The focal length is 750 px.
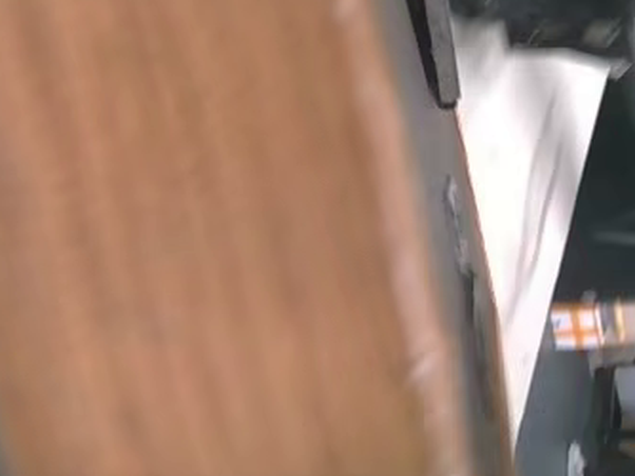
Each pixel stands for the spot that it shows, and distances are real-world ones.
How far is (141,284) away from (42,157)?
0.011 metres

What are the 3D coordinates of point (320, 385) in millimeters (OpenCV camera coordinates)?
(0, 11, 56)

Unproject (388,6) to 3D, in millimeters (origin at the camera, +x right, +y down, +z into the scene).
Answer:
(6, -18, 59)

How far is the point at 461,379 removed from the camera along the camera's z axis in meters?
0.057

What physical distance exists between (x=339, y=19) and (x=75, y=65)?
19mm

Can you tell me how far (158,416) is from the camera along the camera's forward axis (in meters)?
0.059

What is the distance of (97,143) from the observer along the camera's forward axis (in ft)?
0.180

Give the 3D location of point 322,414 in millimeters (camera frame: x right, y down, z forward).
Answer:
(0, 13, 57)

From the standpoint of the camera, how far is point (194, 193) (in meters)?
0.054

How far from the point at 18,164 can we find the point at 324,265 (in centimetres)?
2.3

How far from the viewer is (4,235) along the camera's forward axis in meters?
0.058

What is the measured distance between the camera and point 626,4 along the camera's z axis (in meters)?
0.206

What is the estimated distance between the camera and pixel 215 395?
58 mm

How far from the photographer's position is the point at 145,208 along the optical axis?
0.181 feet

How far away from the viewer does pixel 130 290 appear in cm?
5.7

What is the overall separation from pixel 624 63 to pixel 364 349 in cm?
19.9
